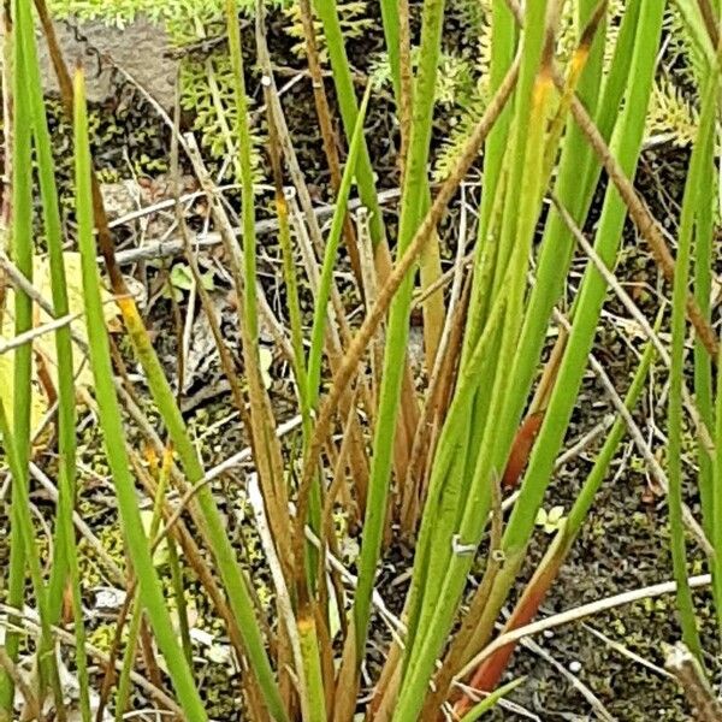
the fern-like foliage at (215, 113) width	0.010 metres.
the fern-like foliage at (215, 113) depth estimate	0.299 metres.
